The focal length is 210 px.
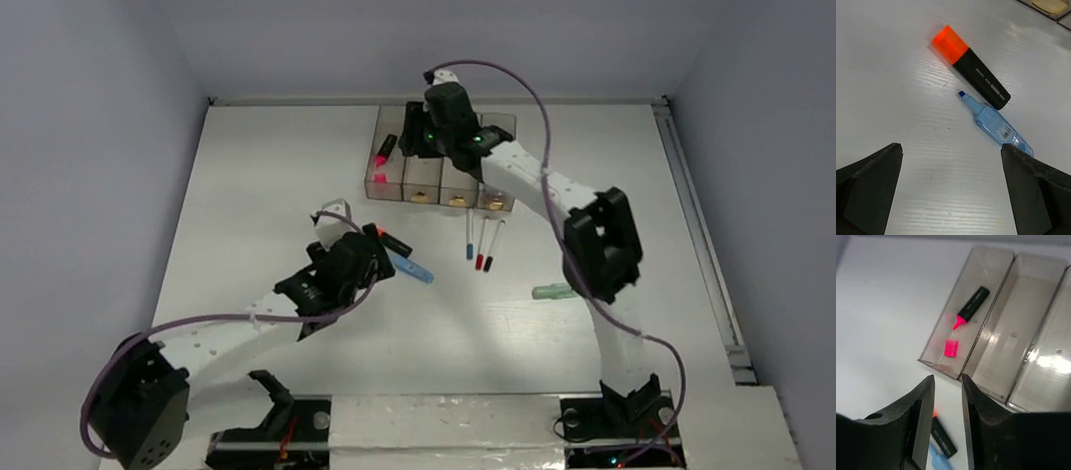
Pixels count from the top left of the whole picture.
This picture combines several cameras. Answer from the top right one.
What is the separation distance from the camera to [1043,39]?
267mm

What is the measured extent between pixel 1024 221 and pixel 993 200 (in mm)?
146

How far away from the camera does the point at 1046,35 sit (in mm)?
270

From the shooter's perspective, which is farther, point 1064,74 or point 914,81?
point 1064,74

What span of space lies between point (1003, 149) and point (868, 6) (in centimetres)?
18.5

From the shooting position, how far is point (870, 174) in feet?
0.33

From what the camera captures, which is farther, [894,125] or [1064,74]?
[1064,74]

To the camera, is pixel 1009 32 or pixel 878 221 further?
pixel 1009 32

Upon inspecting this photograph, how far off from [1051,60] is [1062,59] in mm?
18

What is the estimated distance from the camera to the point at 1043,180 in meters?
0.08

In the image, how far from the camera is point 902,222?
206 mm

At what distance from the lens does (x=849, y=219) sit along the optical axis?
8.0 cm

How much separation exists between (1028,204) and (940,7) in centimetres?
21.4

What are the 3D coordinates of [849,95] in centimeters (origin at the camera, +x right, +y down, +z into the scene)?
(-9.7, -2.0, 19.8)

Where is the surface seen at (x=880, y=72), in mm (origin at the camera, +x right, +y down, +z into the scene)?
(-71, -43, 207)

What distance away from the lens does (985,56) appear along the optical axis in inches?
9.52

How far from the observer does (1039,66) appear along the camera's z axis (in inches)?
10.39
